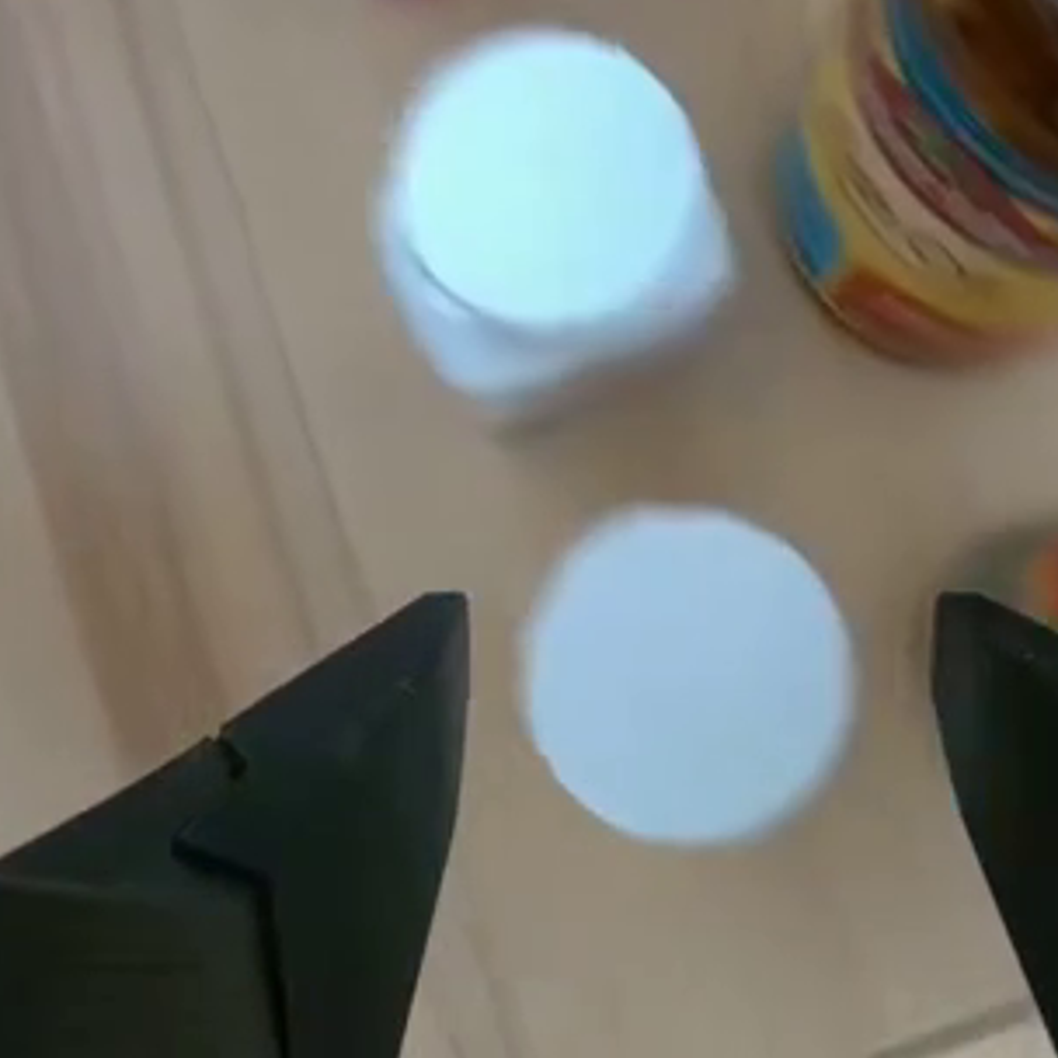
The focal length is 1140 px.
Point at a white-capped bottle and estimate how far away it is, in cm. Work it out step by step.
Position in the image: (683, 673)
Edges: (687, 509), (687, 847)
Size in the image = 847 - 509 = 338 px
True size ≈ 4.7 cm
Depth = focal length · true size / size in the image = 1140 · 4.7 / 338 = 15.9 cm
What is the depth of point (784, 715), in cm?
15.8
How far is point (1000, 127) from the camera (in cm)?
13.4
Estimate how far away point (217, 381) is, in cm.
27.1
